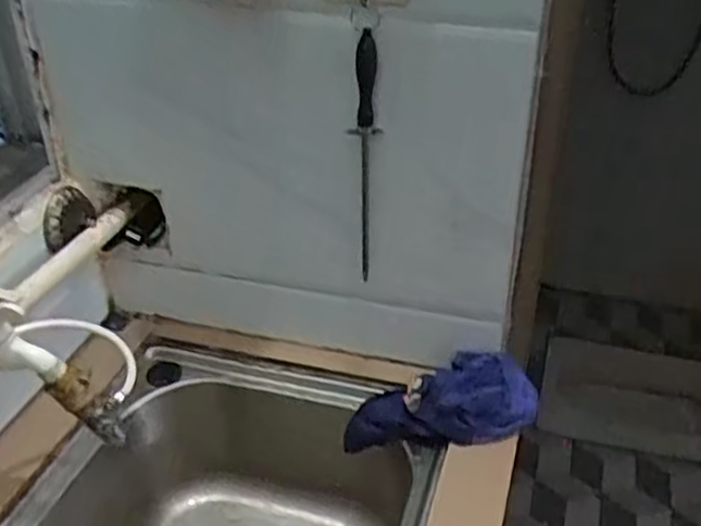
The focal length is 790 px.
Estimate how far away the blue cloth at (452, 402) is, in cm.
81.1
